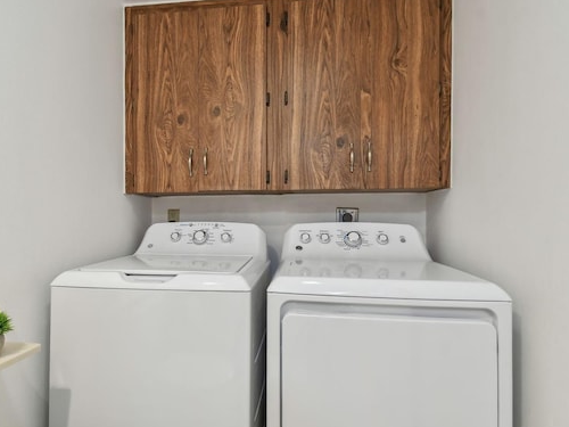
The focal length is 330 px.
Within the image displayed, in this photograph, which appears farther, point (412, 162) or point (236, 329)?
point (412, 162)

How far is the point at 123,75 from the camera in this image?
5.22ft

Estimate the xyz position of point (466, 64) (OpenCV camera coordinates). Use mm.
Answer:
(720, -596, 1359)

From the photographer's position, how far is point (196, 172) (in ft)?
5.21

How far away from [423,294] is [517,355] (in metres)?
0.39

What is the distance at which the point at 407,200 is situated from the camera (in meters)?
1.84

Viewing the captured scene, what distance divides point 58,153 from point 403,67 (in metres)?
1.47

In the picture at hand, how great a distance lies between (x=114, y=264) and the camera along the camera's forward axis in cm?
123

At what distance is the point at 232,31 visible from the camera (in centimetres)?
156

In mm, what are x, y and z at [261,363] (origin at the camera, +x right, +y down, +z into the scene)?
(-90, 555, 1203)

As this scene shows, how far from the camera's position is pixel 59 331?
1010mm

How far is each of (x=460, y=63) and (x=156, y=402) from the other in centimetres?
171

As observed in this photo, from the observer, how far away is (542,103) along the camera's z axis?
912 millimetres

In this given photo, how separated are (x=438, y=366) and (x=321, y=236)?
2.46 ft

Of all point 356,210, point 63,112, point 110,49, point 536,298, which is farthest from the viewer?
point 356,210

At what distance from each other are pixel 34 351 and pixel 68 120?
84cm

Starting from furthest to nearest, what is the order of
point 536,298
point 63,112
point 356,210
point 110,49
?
point 356,210
point 110,49
point 63,112
point 536,298

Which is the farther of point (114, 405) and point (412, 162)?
point (412, 162)

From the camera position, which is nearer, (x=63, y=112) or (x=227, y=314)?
(x=227, y=314)

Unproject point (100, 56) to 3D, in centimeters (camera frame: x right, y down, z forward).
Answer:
(-83, -71, 141)

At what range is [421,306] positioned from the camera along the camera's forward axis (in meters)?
0.97

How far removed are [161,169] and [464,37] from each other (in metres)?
1.45

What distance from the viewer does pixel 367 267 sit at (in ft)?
4.15
